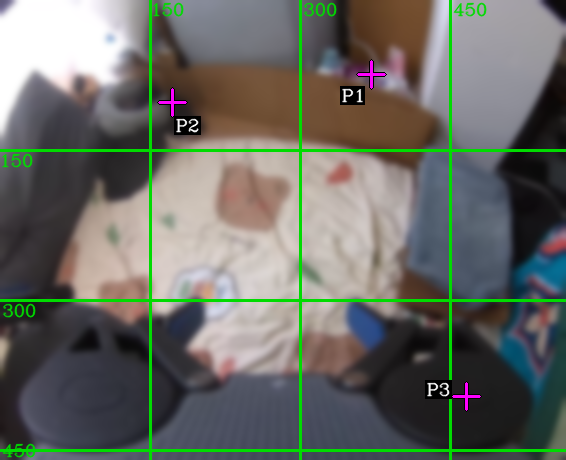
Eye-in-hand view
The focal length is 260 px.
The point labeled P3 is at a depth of 0.044 m.
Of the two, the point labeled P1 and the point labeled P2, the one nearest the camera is the point labeled P1.
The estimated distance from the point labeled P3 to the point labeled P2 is 1.037 m.
